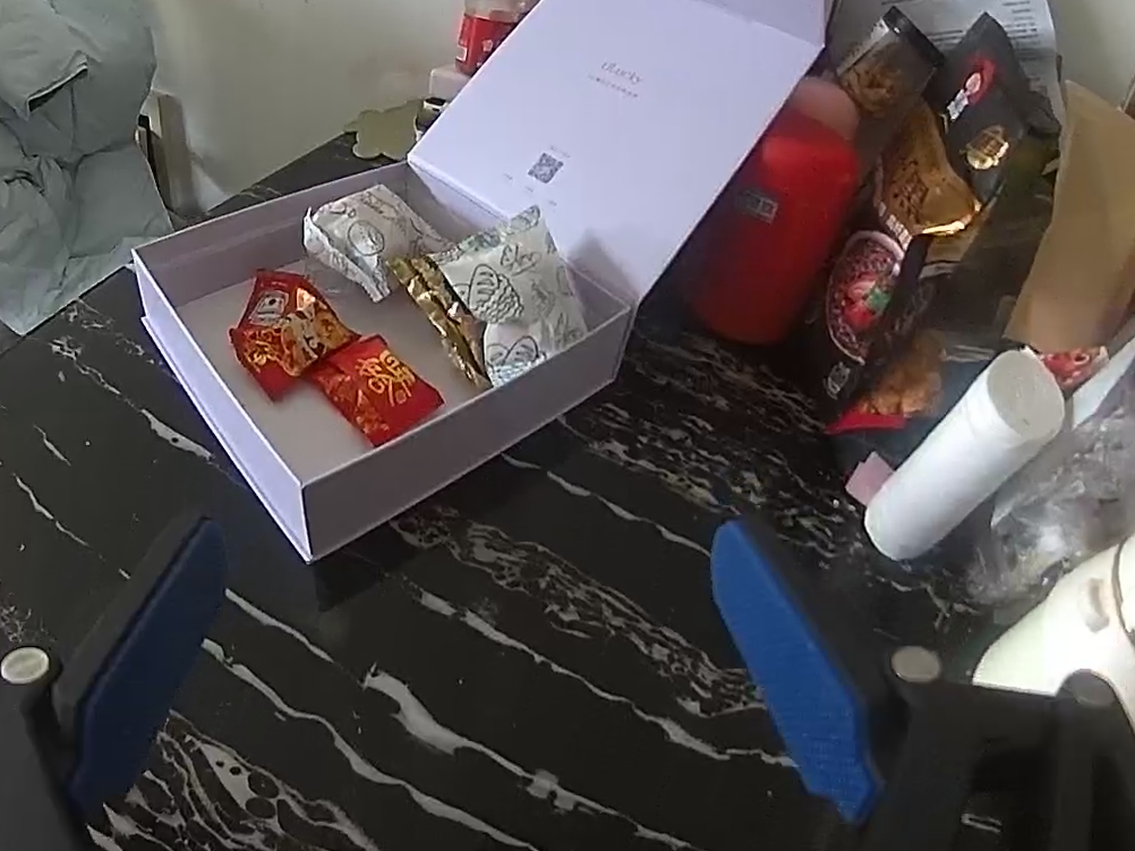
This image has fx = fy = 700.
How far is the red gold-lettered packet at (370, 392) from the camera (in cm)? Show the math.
Actual span ≈ 4.4 cm
Edge pixels: (345, 418), (401, 362)
Span in pixels = sqrt((401 - 345)^2 + (418 - 362)^2) = 79 px
Distance = focal length * actual span / span in pixels = 700 * 4.4 / 79 = 39.0 cm
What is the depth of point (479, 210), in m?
0.479
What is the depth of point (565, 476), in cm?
37.7
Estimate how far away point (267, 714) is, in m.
0.256
